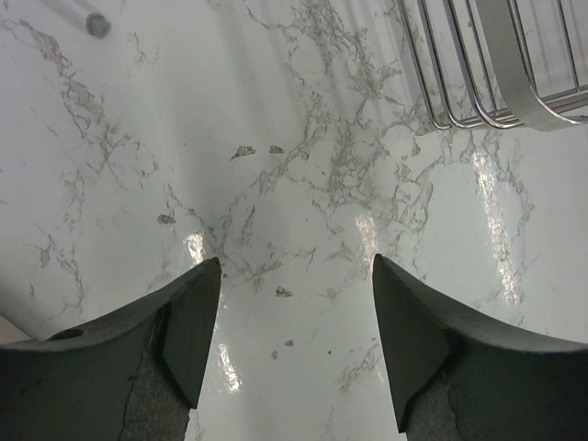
Give the depth of pixel 88,166 relative to the camera.
=> 21.1cm.
What's the camera depth reading for pixel 307,114?
=> 22.7cm.
Need depth of pixel 211,212 from the camera.
=> 22.2cm.
Pixel 307,114 to pixel 448,42, how far?
=> 10.8cm.
For this image, determine the depth of pixel 263,200.
=> 22.6cm.
Find the depth of pixel 220,205.
=> 22.3cm.
I want to know how far pixel 448,42 is from the camera.
=> 23.6cm.
